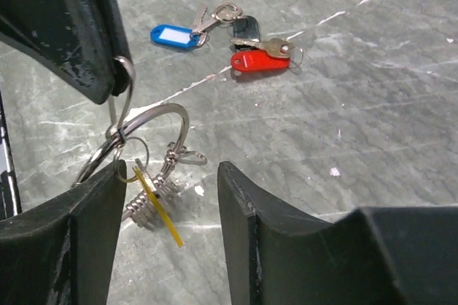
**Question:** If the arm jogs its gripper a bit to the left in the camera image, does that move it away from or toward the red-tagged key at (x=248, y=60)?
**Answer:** Away from.

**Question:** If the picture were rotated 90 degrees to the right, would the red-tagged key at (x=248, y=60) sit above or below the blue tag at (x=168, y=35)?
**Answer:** Below.

